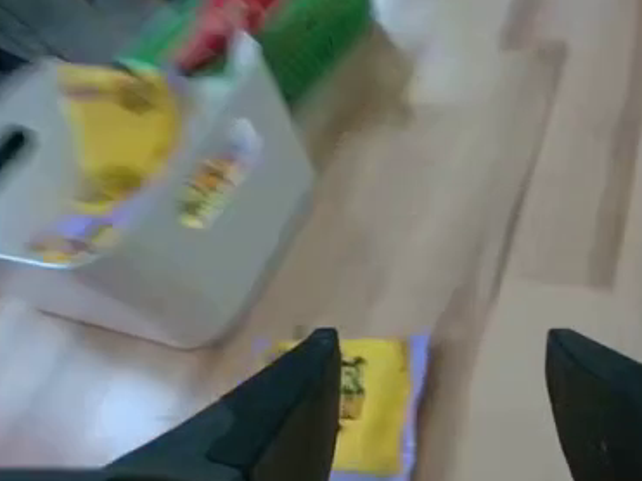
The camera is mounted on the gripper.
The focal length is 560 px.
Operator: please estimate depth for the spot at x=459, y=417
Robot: 7.7 in
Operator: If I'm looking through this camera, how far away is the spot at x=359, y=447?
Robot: 7.5 in
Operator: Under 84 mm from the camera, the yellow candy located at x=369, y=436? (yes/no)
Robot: no
